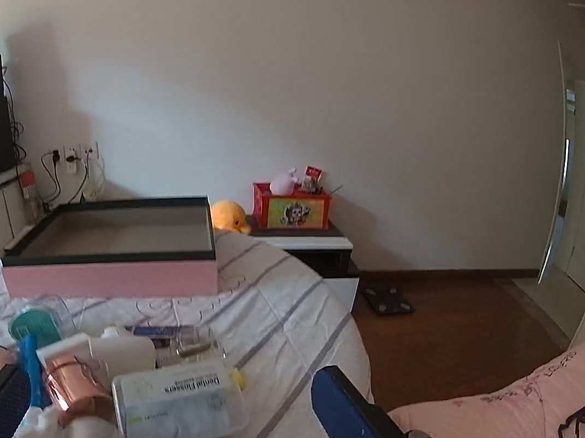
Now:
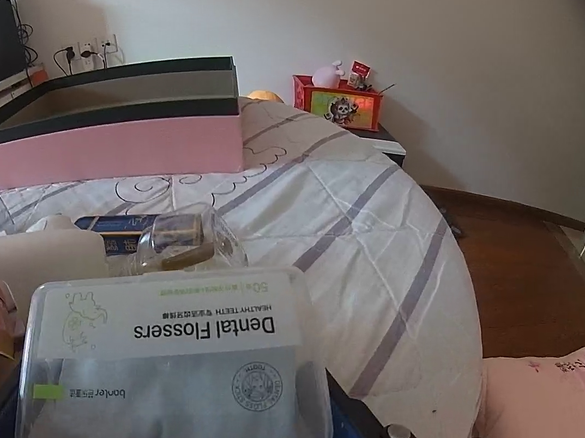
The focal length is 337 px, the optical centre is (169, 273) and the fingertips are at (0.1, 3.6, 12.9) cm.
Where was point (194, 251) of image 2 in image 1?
[198, 346]
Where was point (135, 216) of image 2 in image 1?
[156, 326]
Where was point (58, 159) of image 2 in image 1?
[93, 282]
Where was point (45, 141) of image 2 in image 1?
[81, 270]
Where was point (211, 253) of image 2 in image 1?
[207, 347]
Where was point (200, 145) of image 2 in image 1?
[191, 279]
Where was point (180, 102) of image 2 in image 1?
[179, 252]
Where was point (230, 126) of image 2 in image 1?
[210, 267]
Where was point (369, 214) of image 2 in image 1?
[295, 319]
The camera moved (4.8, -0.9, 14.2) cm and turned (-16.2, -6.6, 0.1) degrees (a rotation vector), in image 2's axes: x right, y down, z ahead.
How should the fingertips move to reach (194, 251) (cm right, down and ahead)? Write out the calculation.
In image 1: (198, 346)
Lens distortion: small
With the camera's turn undone = (198, 346) rotated by (16.2, 6.6, -0.1) degrees = (237, 250)
Shift in x = 237 - 194 = 43 px
Pixels from centre = 237 - 169 = 68 px
Depth = (focal length · move right - pixels from centre · move ahead) / shift = (337 · 4.8 - 68 · 14.2) / 43 = (1617.6 - 965.6) / 43 = 652 / 43 = 15.2 cm
Right of the camera = (x - centre x) · depth / focal length = (194 - 169) · 15.2 / 337 = 1.1 cm
Down from the camera = (y - centre y) · depth / focal length = (251 - 273) · 15.2 / 337 = -1.0 cm
Offset = (right, down, depth) - fingertips = (1.1, -1.0, 15.2) - (0.1, 3.6, 12.9) = (1.0, -4.6, 2.3) cm
Between the fingers? no
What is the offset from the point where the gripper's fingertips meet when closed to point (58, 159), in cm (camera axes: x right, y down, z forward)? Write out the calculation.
In image 1: (93, 282)
Lens distortion: too large to triangulate
Estimated depth ≈ 26.0 cm
Right of the camera ≈ -9.2 cm
Down from the camera ≈ -9.5 cm
Offset = (right, down, depth) - fingertips = (-9.2, -9.5, 26.0) - (0.1, 3.6, 12.9) = (-9.3, -13.1, 13.1) cm
Between the fingers? no
